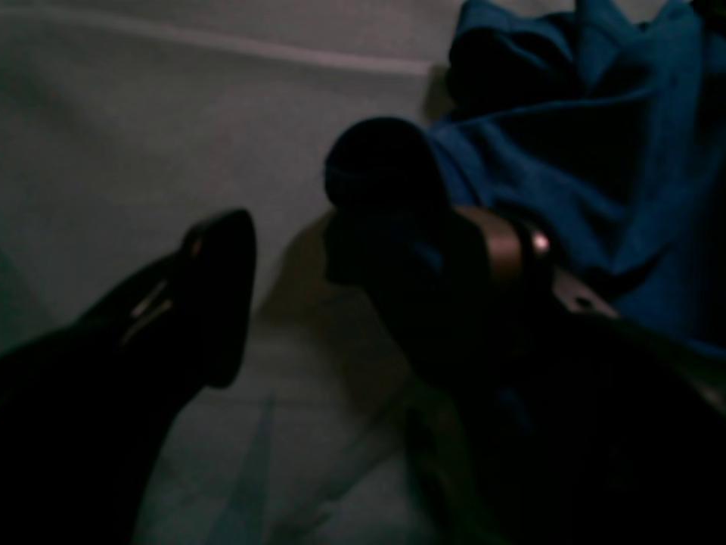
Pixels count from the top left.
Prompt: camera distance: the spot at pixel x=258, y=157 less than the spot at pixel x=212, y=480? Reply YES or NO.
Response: NO.

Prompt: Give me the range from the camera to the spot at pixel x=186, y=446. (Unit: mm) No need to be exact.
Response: About 150 mm.

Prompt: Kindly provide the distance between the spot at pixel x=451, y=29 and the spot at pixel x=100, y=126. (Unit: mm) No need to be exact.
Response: About 176 mm.

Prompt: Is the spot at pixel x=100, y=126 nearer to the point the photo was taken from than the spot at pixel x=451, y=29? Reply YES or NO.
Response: YES.

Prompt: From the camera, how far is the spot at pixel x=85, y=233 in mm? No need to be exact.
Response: About 159 mm.

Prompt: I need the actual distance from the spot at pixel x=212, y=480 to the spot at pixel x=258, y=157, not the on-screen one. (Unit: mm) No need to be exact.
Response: About 131 mm.

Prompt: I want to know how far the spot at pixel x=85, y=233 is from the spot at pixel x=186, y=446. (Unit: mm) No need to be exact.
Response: About 91 mm.

